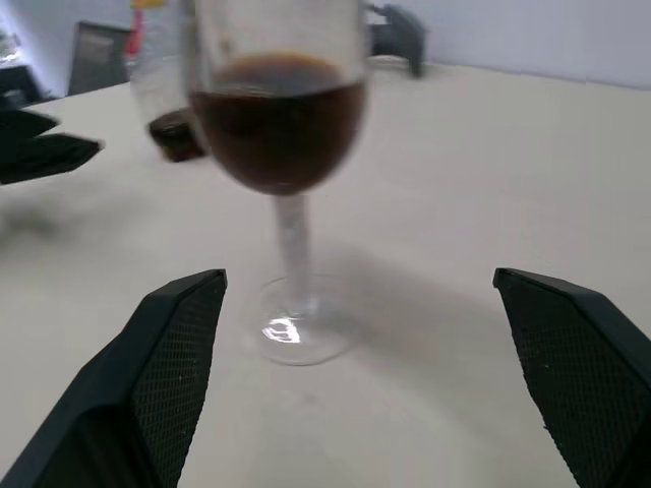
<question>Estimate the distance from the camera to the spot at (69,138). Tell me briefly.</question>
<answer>About 29.6 centimeters.</answer>
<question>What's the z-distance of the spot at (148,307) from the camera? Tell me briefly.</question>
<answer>I'd estimate 7.2 centimeters.</answer>
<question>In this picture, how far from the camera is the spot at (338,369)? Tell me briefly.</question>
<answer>Its depth is about 20.6 centimeters.</answer>
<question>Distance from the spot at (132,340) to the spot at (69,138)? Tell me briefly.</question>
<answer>I get 29.6 centimeters.</answer>
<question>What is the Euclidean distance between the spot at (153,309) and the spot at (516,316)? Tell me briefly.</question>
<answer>Roughly 7.9 centimeters.</answer>
